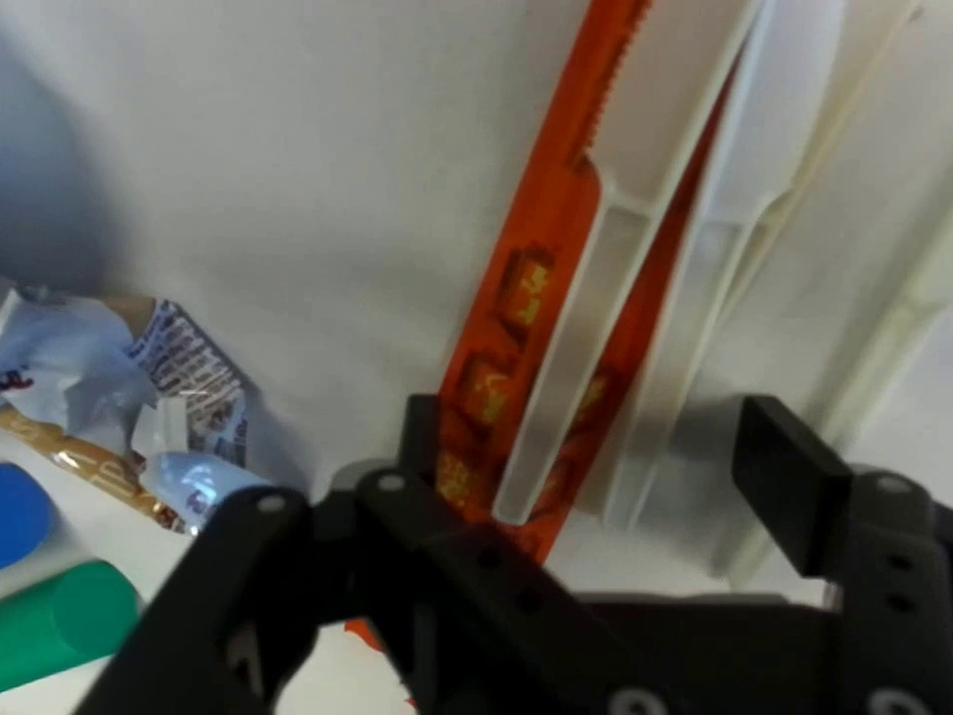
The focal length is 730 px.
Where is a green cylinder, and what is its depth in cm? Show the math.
Position in the image: (61, 624)
Edges: (22, 590), (53, 673)
Apparent size = √((53 − 22)² + (673 − 590)²) = 89 px
Actual size ≈ 2.7 cm
Depth = focal length × actual size ÷ apparent size = 730 × 2.7 ÷ 89 = 22.1 cm
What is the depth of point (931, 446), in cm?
16.3
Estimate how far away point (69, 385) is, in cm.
15.5
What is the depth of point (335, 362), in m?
0.18
